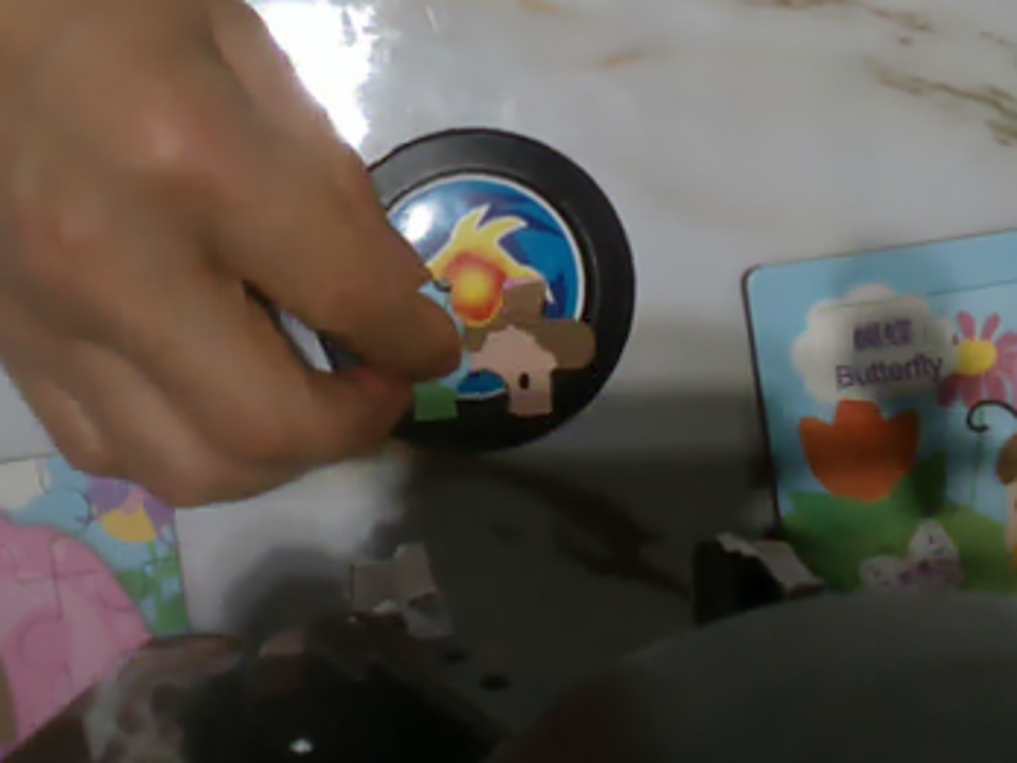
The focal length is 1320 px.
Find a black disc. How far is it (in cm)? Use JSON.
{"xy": [501, 211], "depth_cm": 29.4}
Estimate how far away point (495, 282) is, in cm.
29.4
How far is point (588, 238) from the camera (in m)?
0.295
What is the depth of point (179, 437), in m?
0.235
